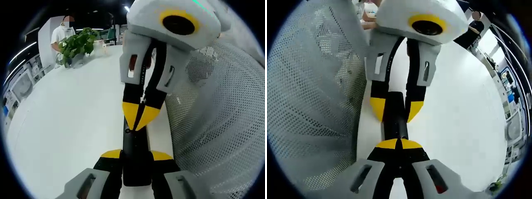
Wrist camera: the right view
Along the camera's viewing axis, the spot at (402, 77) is 19.2cm out.
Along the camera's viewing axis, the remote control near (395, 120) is 13.6cm out.
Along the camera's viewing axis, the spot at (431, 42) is 8.1cm out.
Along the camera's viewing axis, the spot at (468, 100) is 21.8cm out.
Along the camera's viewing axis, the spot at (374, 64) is 9.3cm out.
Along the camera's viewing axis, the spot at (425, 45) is 9.1cm out.
